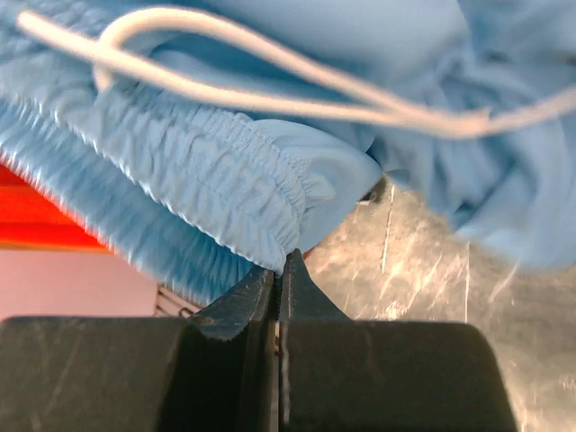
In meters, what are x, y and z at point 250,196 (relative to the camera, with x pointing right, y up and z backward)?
(-0.016, 0.006, -0.126)

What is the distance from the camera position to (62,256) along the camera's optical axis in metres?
0.63

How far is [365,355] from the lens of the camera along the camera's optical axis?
32 millimetres

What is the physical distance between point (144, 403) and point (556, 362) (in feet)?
0.91

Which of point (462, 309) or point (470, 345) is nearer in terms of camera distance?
point (470, 345)

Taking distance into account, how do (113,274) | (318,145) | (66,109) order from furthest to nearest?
(113,274) → (318,145) → (66,109)

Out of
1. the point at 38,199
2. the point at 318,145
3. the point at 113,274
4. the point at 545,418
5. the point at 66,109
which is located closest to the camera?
the point at 66,109

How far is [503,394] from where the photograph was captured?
0.100 feet

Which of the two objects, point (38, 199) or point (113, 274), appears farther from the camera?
point (113, 274)

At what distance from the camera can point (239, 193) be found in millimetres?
125

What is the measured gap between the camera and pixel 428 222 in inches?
11.98

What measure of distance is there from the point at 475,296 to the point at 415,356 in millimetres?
272

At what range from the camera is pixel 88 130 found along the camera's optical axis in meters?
0.12

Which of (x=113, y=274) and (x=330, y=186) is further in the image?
(x=113, y=274)

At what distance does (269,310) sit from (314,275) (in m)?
0.32

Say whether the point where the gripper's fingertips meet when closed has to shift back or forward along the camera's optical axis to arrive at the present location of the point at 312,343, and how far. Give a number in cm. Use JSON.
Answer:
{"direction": "back", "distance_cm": 11.7}

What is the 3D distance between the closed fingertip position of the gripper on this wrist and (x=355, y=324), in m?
0.12

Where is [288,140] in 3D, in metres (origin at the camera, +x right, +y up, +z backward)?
(-0.003, 0.029, -0.140)

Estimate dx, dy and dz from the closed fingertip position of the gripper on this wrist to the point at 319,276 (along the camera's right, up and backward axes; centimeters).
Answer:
(3.2, -5.2, -24.7)

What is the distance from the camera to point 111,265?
682mm

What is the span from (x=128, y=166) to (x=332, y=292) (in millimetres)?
294

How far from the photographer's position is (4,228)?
272 mm

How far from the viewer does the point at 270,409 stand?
8.4 cm

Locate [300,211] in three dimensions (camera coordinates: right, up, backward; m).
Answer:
(0.002, 0.001, -0.141)

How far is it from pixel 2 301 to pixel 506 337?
2.334 ft

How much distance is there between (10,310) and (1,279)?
2.12 inches

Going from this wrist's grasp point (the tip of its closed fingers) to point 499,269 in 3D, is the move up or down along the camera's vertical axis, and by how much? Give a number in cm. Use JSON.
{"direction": "down", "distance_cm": 2.2}
